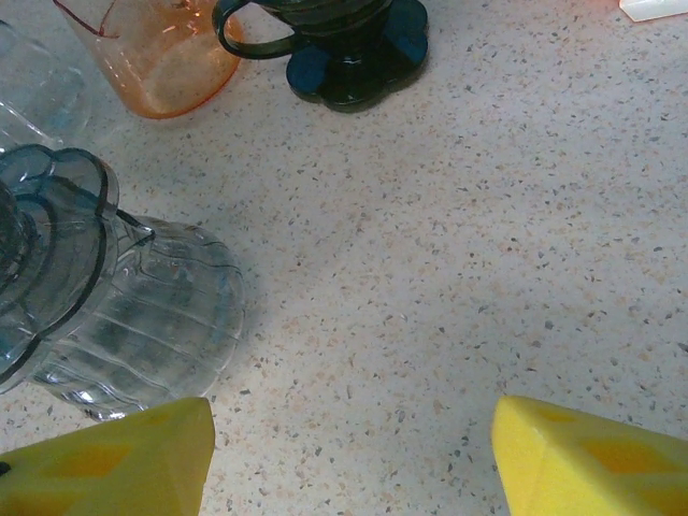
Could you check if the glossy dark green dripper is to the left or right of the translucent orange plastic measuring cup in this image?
Right
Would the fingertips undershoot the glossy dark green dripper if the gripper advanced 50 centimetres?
Nope
